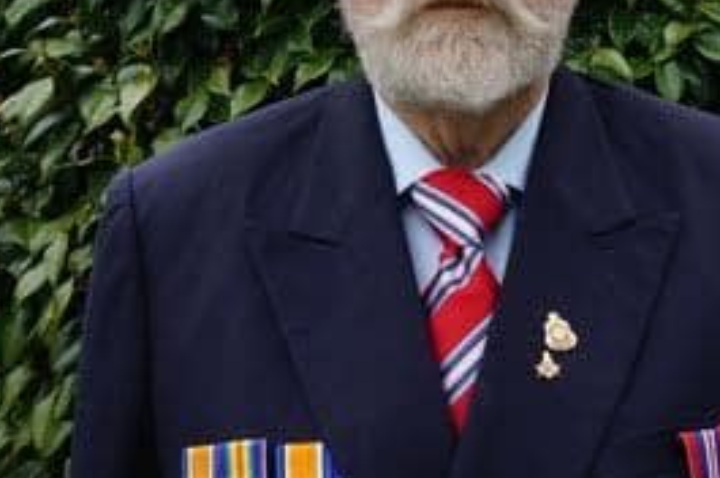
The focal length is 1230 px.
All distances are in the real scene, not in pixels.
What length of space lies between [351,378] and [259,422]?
12 centimetres

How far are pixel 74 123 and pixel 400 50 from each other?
4.16ft

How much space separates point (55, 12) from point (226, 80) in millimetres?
503

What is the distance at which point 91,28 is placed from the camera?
8.33 feet

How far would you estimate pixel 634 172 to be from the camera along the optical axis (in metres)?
1.49

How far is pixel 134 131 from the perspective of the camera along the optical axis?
2.42 meters

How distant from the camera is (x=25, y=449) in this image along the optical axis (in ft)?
9.01

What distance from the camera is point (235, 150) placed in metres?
1.55

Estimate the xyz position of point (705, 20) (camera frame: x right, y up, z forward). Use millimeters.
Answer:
(635, 401, 2201)

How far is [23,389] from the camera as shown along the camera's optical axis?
2673 millimetres

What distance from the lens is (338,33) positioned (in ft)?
7.60

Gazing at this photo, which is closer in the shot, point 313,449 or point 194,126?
point 313,449

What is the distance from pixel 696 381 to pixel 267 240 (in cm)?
51

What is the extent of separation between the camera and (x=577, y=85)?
158 cm

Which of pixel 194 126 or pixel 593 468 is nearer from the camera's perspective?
pixel 593 468

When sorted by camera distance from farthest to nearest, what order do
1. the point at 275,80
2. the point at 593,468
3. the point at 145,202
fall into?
the point at 275,80
the point at 145,202
the point at 593,468

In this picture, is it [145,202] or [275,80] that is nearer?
[145,202]

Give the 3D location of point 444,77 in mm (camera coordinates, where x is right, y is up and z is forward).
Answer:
(97, 186, 1404)

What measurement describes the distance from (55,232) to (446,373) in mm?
1323

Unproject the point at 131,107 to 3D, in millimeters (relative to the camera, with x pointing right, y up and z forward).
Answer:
(-432, 252, 2350)

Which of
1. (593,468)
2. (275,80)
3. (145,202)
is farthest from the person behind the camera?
(275,80)

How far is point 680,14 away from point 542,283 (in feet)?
3.47

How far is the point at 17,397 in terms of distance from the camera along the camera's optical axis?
2.68 m
